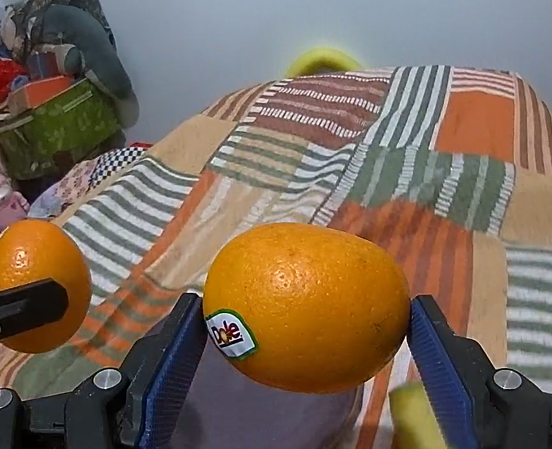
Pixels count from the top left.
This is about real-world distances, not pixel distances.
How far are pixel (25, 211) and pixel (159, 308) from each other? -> 0.813 metres.
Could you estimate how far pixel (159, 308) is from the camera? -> 0.382 metres.
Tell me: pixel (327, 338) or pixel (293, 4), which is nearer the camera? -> Pixel (327, 338).
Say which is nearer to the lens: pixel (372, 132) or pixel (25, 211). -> Pixel (372, 132).
